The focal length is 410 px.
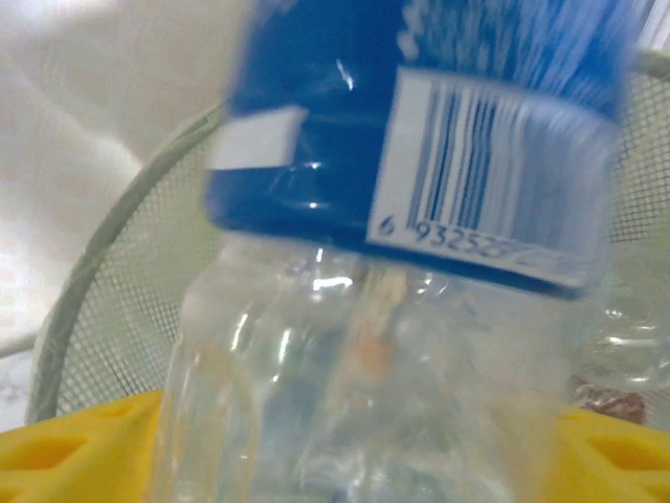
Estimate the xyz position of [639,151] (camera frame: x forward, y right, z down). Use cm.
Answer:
(17.6, 13.1, -4.5)

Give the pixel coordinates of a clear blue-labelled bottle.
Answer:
[398,263]

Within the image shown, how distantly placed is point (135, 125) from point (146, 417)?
0.271 metres

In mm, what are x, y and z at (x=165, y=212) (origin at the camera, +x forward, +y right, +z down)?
(179, -74, -19)

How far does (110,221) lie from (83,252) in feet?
0.052

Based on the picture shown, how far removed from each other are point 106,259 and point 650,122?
225 mm

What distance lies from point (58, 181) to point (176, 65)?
0.140 m

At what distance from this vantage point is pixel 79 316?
0.145 meters

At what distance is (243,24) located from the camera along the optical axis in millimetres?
258

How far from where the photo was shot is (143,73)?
268mm

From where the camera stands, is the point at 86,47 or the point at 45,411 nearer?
the point at 45,411

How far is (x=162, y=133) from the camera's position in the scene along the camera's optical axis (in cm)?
30.7

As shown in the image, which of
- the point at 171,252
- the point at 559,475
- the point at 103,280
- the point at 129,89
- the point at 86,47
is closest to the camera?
the point at 559,475

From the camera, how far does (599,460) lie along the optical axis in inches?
2.48

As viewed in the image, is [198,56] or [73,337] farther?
[198,56]

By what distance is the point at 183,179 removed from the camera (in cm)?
18.4

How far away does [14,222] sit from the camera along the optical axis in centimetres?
34.0

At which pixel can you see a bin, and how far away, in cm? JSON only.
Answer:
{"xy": [95, 272], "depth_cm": 15.4}

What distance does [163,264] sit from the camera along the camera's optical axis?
178mm
